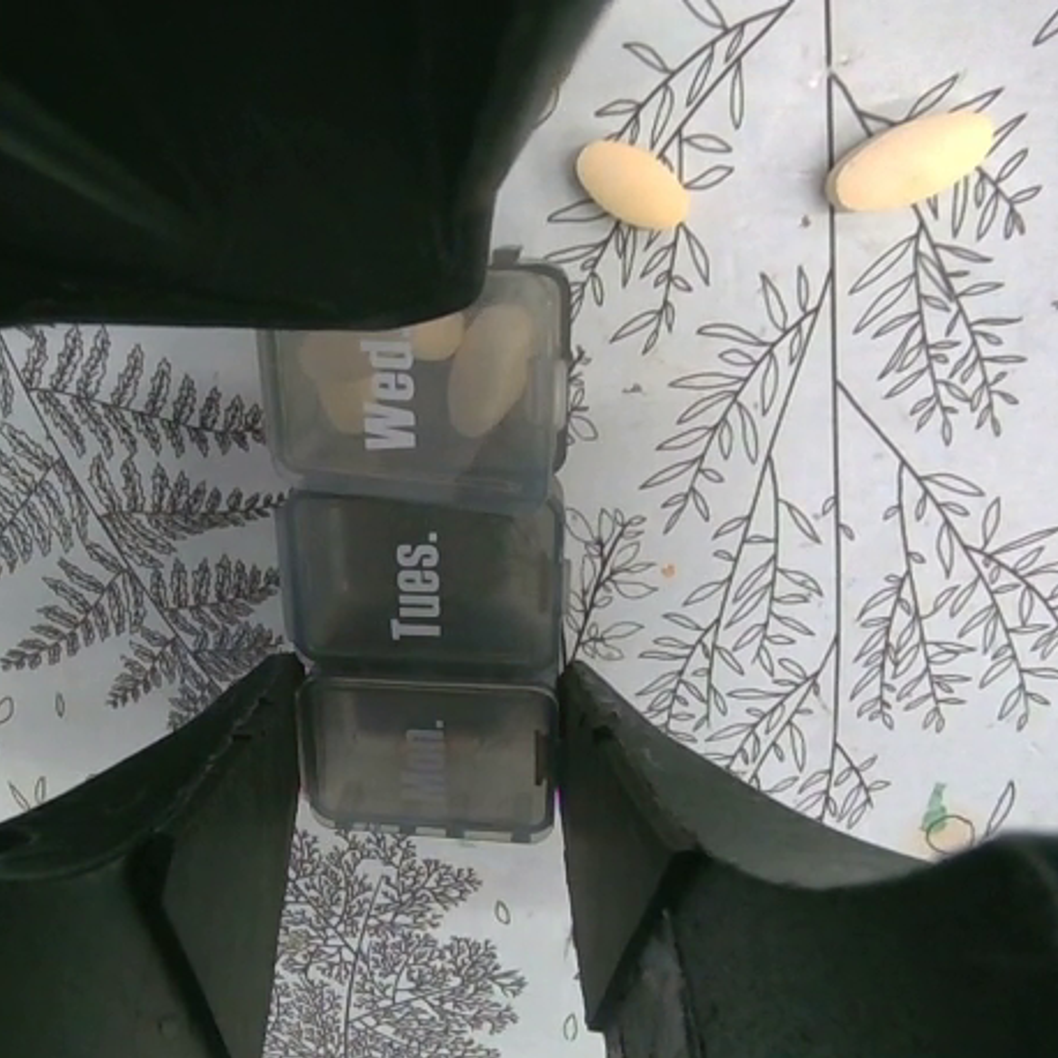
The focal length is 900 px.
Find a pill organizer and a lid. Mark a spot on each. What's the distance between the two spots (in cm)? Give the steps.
Pill organizer: at (407, 414), depth ≈ 11.3 cm
Lid: at (403, 590), depth ≈ 12.5 cm
Difference in the image plane ≈ 2.2 cm
Depth difference = 12.5 - 11.3 = 1.2 cm
Straight-line distance = √(difference in the image plane² + depth difference²) = √(2.2² + 1.2²) = 2.5 cm
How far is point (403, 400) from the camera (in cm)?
11.3
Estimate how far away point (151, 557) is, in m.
0.15
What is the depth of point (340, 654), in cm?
13.0
